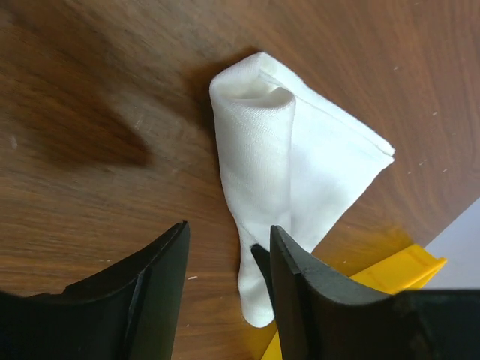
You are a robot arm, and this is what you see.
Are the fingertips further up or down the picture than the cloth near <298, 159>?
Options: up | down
down

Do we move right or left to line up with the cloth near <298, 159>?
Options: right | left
right

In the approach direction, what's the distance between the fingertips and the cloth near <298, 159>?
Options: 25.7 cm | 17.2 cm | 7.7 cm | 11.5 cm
7.7 cm

